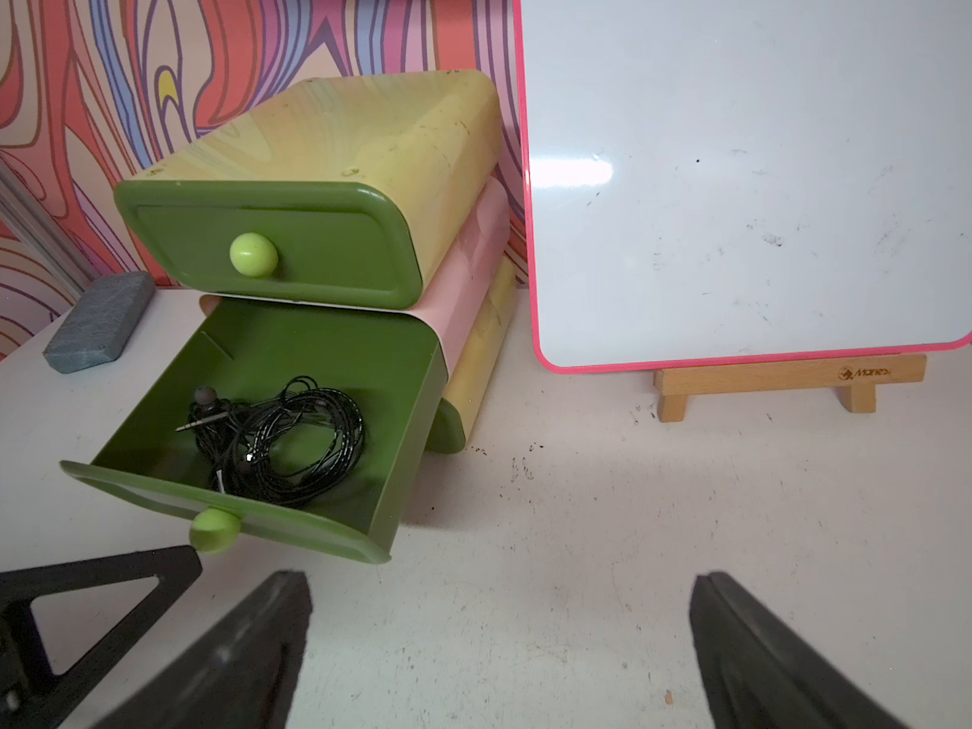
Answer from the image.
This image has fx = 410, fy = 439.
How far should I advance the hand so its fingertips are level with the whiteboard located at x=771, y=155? 26.8cm.
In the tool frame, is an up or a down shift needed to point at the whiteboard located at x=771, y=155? Up.
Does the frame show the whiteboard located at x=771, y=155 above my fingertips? Yes.
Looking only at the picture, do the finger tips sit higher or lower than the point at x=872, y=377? Lower.
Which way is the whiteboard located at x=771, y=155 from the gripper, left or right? Right.
